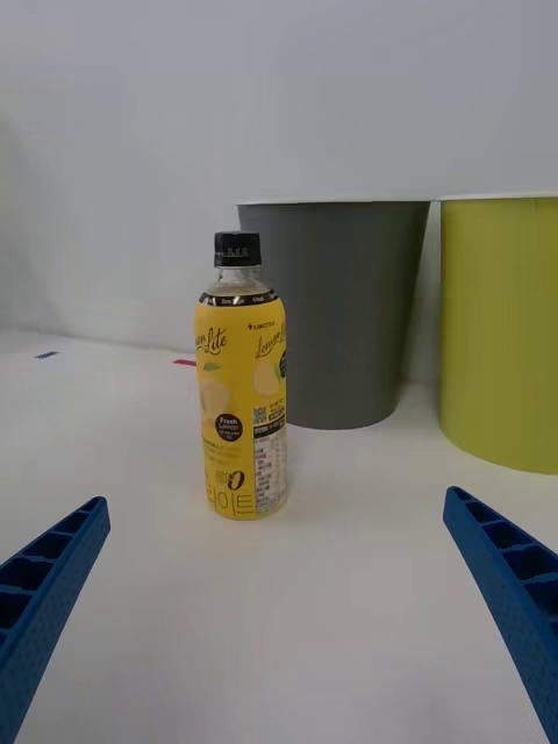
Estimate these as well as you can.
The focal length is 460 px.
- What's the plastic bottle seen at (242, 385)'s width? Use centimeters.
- I'd estimate 6.0 cm.
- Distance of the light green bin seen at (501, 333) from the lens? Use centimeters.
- 36.7 cm.
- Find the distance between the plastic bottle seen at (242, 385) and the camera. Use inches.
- Roughly 11.9 in from the viewpoint.
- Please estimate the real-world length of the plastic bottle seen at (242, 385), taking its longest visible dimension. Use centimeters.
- Maybe 20.5 cm.
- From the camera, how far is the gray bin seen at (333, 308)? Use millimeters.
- I'd estimate 424 mm.
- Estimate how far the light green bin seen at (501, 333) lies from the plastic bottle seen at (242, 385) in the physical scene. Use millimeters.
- Around 219 mm.
